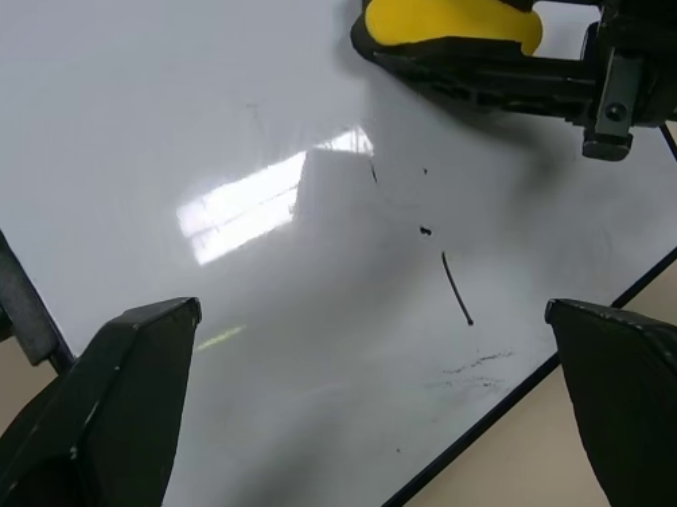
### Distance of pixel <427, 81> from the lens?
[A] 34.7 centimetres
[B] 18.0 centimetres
[B] 18.0 centimetres

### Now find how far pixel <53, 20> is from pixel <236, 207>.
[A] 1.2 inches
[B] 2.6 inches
[B] 2.6 inches

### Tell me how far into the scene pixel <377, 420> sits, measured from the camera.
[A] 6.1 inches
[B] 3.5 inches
[A] 6.1 inches

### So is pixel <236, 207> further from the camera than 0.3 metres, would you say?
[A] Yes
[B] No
[B] No

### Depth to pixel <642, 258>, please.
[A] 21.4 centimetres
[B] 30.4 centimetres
[A] 21.4 centimetres

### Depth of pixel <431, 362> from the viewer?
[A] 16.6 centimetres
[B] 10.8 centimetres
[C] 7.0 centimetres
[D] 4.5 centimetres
[A] 16.6 centimetres

